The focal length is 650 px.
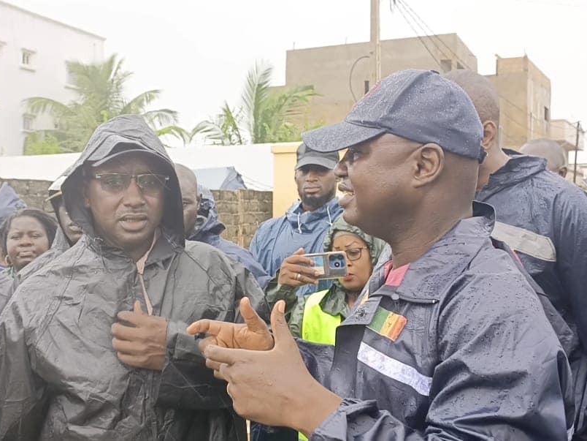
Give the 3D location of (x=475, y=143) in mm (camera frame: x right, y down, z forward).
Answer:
(506, -213, 1801)

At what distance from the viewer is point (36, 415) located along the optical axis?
242 cm

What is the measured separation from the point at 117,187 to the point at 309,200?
2.75 m

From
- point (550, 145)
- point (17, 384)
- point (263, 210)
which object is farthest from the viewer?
point (263, 210)

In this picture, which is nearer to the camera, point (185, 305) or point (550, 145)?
point (185, 305)

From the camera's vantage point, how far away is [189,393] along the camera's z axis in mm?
2404

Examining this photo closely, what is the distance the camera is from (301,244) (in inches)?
201

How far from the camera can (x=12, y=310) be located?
2.51 meters

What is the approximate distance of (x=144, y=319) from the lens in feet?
7.95

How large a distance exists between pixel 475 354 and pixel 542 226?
5.42 feet

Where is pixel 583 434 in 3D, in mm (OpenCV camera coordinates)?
(1265, 932, 2824)

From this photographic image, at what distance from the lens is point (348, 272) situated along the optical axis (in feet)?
12.5

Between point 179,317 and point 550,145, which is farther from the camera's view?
point 550,145

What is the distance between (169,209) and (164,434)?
3.02ft

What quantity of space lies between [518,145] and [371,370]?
120ft

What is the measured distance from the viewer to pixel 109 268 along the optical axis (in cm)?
263

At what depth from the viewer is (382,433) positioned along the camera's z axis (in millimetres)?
1470

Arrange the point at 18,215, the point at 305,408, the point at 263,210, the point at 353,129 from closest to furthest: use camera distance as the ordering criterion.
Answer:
1. the point at 305,408
2. the point at 353,129
3. the point at 18,215
4. the point at 263,210

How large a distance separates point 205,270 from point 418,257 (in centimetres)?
114

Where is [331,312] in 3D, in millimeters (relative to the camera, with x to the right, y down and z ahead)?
(220, 538, 3794)

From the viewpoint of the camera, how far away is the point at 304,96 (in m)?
20.2

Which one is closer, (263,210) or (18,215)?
(18,215)

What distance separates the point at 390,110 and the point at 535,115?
1645 inches
